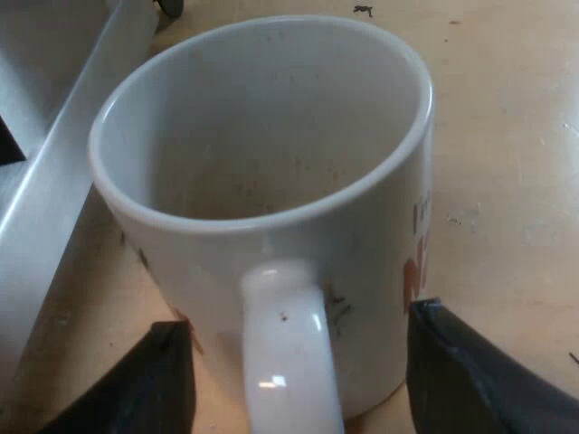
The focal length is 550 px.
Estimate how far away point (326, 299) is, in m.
0.125
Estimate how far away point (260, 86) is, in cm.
16.9
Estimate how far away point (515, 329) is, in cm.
18.8
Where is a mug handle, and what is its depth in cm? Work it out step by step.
Pixel: (292, 398)
Edge pixels: (244, 357), (330, 344)
Size in the image = √((330 - 244)² + (357 - 344)²) = 87 px
Real size ≈ 1.7 cm
Depth = focal length × real size / size in the image = 550 × 1.7 / 87 = 10.7 cm
